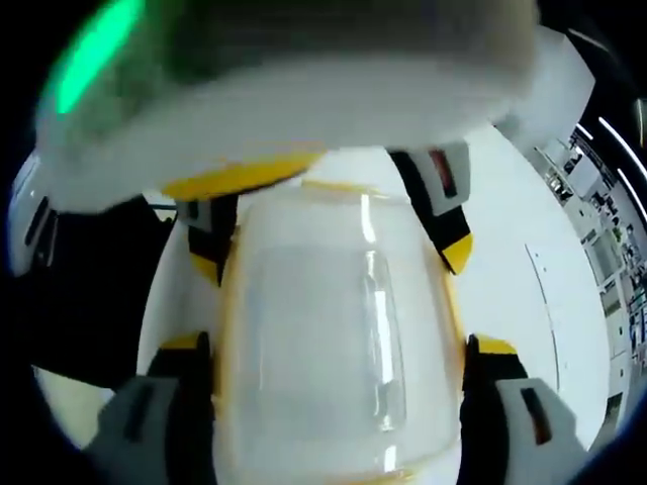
<question>In terms of depth, which comes first from the camera: the point at (335, 356) or the point at (374, 245)?
A. the point at (335, 356) B. the point at (374, 245)</question>
<answer>A. the point at (335, 356)</answer>
<question>In terms of depth, which comes first from the camera: the point at (275, 357) or the point at (419, 176)?
A. the point at (419, 176) B. the point at (275, 357)</question>
<answer>A. the point at (419, 176)</answer>
<question>In terms of depth, which comes first from the camera: the point at (260, 228) or the point at (361, 419)?
A. the point at (260, 228) B. the point at (361, 419)</question>
<answer>B. the point at (361, 419)</answer>
<question>what is distance of the point at (284, 268) to the camera
A. 295 mm B. 203 mm</question>
<answer>B. 203 mm</answer>
<question>What's the length of the vector from the point at (260, 228) to the point at (419, 176)?
A. 129 mm B. 184 mm</question>
<answer>B. 184 mm</answer>
<question>What is the distance between the point at (335, 356) and the point at (374, 245), measured point to point?
A. 222 mm B. 40 mm C. 126 mm D. 71 mm</question>
<answer>C. 126 mm</answer>
